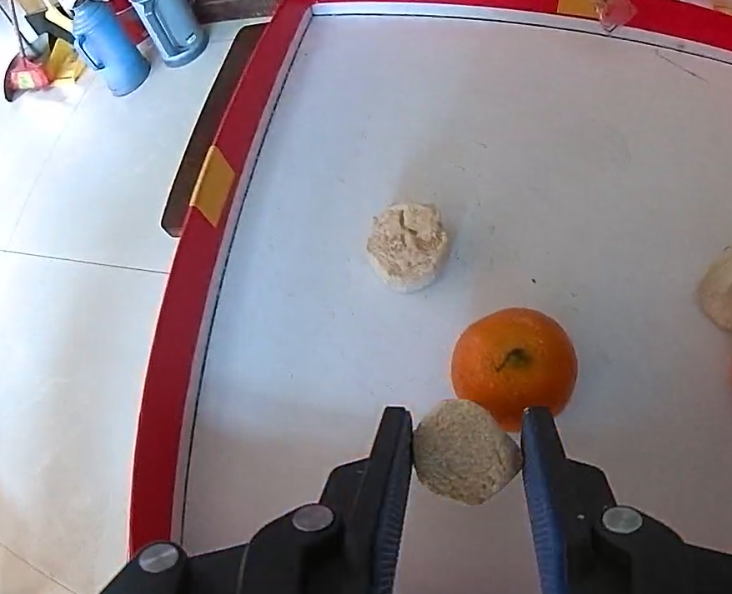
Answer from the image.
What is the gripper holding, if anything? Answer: It is holding a pale, rough-looking roundish lump between its two jaws.
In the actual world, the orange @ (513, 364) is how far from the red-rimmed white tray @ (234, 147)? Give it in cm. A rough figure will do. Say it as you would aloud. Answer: Thirteen centimetres.
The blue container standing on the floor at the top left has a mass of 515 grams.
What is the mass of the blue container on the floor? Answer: The blue container has a mass of 515 grams.
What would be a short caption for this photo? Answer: Robot gripper above a white board with fruit
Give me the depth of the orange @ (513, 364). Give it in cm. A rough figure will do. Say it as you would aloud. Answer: Thirteen centimetres.
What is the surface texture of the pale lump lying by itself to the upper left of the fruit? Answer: Rough and crumbly
